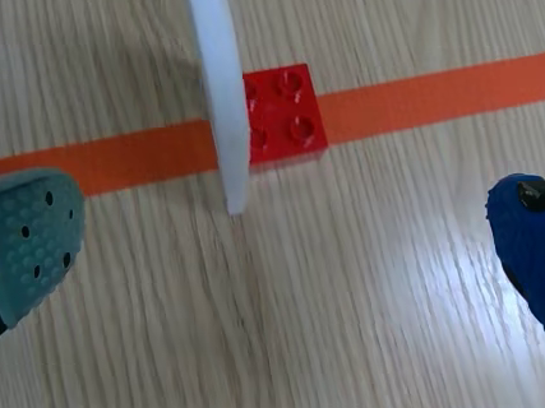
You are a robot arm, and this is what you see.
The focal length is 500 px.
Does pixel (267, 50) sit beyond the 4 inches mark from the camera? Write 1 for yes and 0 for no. 1
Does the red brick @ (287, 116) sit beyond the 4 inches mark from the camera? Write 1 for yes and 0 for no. 1
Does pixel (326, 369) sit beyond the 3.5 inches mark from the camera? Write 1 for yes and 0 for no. 1
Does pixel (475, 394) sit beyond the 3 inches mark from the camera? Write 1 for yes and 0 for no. 1
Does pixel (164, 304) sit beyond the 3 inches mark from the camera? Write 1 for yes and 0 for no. 1
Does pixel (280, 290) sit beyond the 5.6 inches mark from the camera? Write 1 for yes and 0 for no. 1
